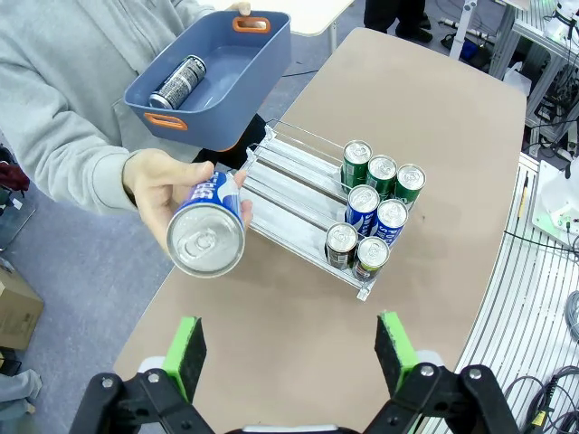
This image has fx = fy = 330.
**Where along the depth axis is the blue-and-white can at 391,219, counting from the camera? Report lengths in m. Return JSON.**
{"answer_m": 0.504}

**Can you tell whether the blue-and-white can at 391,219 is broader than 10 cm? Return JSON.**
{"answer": false}

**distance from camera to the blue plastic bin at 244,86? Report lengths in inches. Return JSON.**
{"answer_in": 18.4}

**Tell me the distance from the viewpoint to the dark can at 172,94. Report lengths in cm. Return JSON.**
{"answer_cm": 50.5}

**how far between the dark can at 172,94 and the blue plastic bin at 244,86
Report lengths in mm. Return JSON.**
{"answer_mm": 137}

